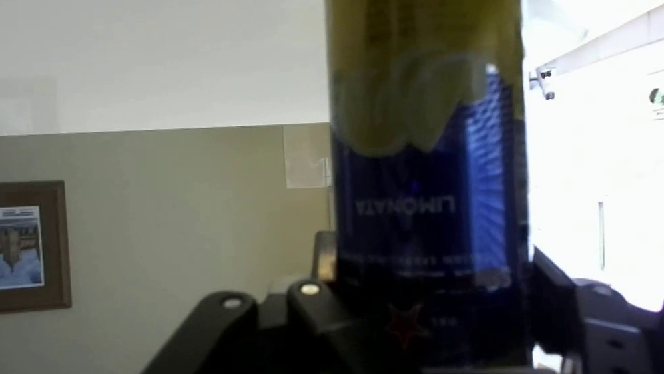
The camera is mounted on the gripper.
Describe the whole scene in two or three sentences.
A blue and yellow drink can, seen upside down, stands out in the foreground between black gripper parts. Behind it is a beige wall with a white area above and a framed picture on the left. The right side of the view is very bright and washed out.
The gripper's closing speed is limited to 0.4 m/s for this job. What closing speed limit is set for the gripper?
0.4 m/s
How much distance separates the camera from the spot at x=142, y=324? A rough figure will do.
2.1 metres
Work out how far the spot at x=197, y=176 is from the camera's viewpoint. A rough figure will do.
2.3 metres
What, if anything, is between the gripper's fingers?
A blue and yellow can
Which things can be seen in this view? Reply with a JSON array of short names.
["drink can", "black gripper fingers", "framed picture", "wall"]
